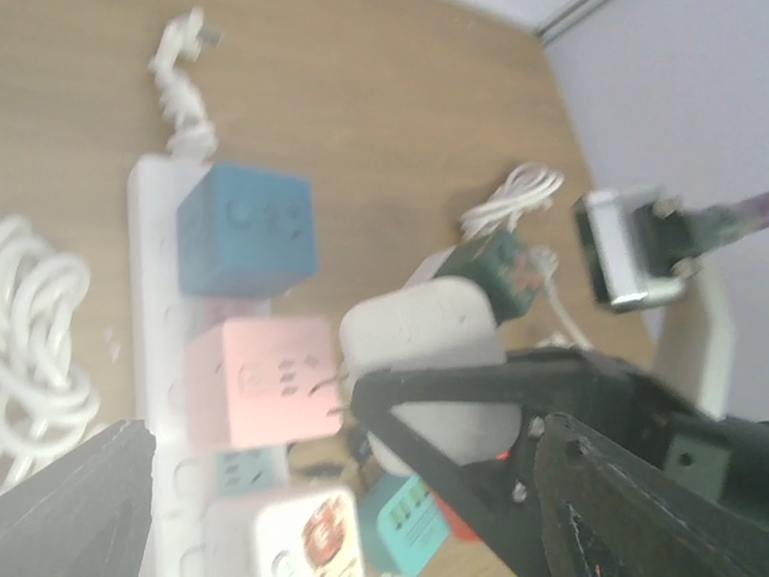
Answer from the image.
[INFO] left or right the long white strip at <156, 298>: Left.
